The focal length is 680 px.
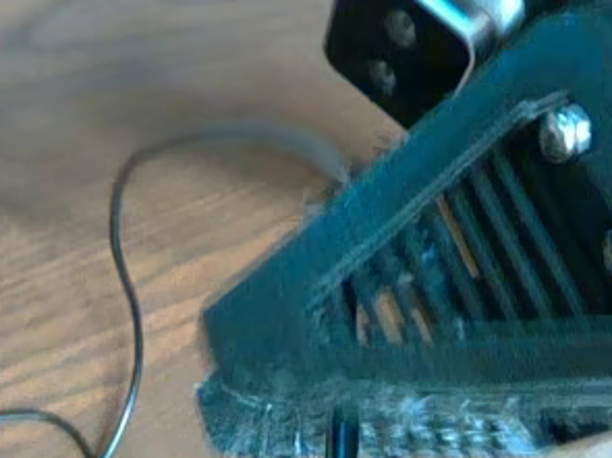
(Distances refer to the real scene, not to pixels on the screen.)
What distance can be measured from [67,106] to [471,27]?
37.8cm

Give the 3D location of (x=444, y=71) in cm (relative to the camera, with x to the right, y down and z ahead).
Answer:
(3.5, -3.9, 16.7)

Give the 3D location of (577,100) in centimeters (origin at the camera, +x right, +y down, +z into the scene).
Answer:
(4.3, -2.0, 10.4)

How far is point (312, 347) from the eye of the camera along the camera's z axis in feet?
0.31

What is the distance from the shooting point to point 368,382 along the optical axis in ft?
0.31

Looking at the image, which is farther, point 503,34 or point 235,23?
point 235,23

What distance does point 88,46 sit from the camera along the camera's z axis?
504 millimetres

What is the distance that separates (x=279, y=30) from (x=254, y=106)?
9.2 cm

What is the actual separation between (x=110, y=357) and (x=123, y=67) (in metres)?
0.22

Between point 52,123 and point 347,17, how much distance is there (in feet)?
1.11

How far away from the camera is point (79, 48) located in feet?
1.64

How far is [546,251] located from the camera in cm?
10.4

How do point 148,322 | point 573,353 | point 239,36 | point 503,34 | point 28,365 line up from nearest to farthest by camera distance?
point 573,353
point 503,34
point 28,365
point 148,322
point 239,36

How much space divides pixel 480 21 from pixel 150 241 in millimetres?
335

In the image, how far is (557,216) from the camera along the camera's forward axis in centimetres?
10.5

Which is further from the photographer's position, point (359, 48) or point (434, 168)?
point (359, 48)

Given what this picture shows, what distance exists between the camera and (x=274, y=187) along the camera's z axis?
51.6cm

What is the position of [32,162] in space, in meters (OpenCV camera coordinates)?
(-0.176, -0.043, 0.446)

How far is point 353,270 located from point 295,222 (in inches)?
15.93

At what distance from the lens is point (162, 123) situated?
502 mm

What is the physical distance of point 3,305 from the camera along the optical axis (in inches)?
15.69

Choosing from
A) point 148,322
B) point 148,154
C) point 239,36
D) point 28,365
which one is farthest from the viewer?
point 239,36

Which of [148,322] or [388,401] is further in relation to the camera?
[148,322]
